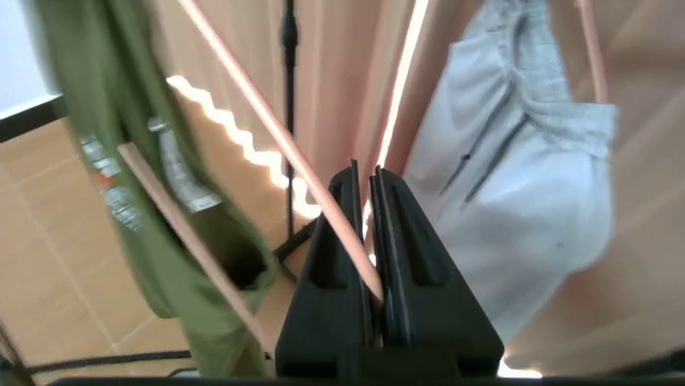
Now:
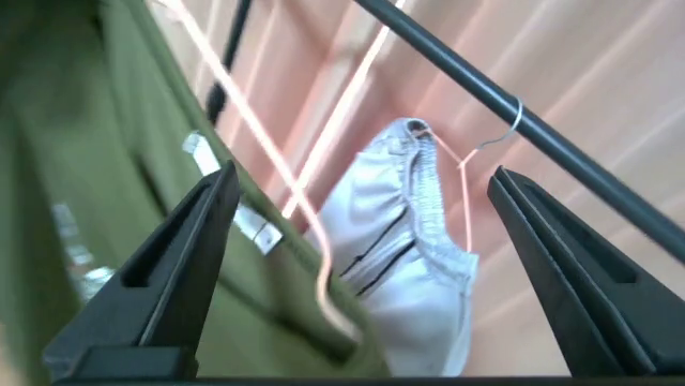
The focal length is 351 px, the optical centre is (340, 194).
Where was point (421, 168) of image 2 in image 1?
[529, 35]
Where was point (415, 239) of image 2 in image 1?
[527, 112]
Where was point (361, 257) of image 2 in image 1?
[467, 156]
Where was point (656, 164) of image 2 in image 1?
out of view
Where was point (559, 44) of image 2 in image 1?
out of view
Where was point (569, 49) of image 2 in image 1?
out of view
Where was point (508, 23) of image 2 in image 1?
out of view
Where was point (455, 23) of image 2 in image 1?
out of view
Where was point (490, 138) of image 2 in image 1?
out of view
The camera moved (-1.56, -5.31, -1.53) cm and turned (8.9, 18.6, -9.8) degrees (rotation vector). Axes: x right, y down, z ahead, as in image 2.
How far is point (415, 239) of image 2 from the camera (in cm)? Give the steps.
In image 1: (527, 112)
Lens distortion: small
Without the rotation = (527, 112) rotated by (-8.9, -18.6, 9.8) degrees = (402, 194)
Shift in y = 194 − 239 = -45 px
Pixels from centre = 194 − 194 = 0 px
Depth = (focal length × move down − pixels from centre × move ahead) ÷ shift = (351 × (-5.31) − 0 × (-1.53)) ÷ (-45) = (-1863.81 − 0) ÷ (-45) = -1863.81 ÷ (-45) = 41.4 cm
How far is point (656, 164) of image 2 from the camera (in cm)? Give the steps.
In image 1: out of view, so can't triangulate
Depth by eye ≈ 43.7 cm
